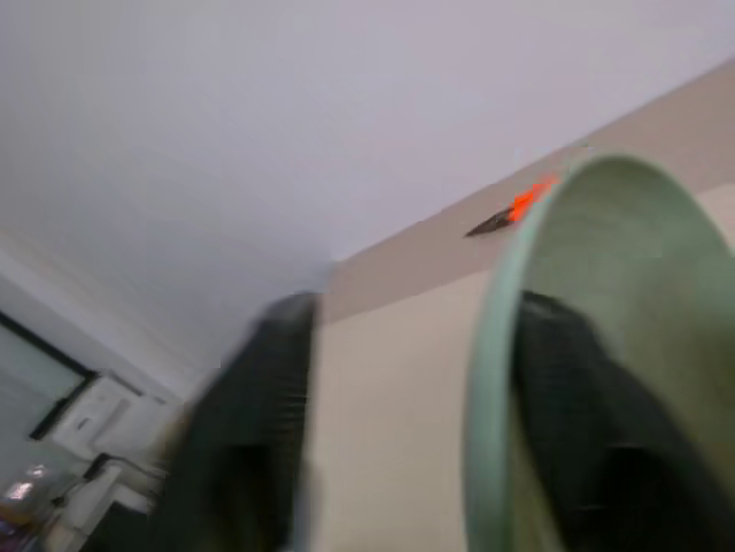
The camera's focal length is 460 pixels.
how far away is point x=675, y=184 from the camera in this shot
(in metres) about 0.15 m
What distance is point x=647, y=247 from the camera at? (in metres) about 0.15 m
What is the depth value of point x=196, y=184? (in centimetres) about 87 cm
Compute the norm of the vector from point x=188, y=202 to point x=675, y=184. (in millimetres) about 883 mm
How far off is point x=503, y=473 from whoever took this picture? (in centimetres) about 7 cm
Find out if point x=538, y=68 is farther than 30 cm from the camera yes
